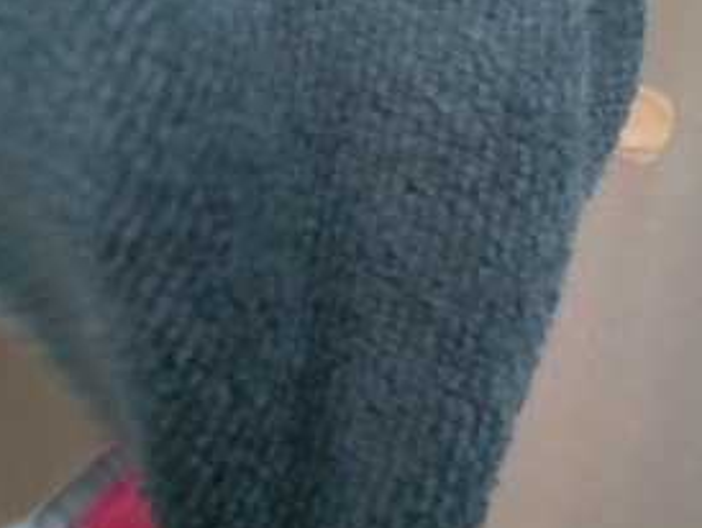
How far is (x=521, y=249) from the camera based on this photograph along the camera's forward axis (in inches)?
4.56

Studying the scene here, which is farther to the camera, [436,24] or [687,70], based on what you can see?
[687,70]

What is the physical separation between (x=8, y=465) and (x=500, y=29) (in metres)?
0.165

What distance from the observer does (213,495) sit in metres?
0.108

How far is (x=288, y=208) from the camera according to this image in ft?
0.372

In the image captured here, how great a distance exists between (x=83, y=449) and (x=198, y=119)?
0.496 feet

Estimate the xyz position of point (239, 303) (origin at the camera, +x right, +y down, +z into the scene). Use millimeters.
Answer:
(-12, 4, 110)

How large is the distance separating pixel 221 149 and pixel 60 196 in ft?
0.059

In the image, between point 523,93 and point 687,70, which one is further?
point 687,70

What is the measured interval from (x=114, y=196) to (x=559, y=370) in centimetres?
24.2

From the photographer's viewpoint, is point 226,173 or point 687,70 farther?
point 687,70

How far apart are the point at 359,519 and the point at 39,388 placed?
145 mm

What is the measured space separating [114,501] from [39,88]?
2.51 inches

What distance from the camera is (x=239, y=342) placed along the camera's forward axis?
0.110 metres

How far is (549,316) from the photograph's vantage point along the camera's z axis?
0.387 ft

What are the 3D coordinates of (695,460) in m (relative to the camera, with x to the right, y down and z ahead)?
(0.128, 0.072, 0.369)

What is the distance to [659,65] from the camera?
1.139ft

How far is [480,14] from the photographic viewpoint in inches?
4.71

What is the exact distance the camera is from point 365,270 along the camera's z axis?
0.113m

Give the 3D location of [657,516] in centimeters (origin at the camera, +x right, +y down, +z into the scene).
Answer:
(11.0, 9.0, 35.9)

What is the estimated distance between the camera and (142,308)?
0.354ft
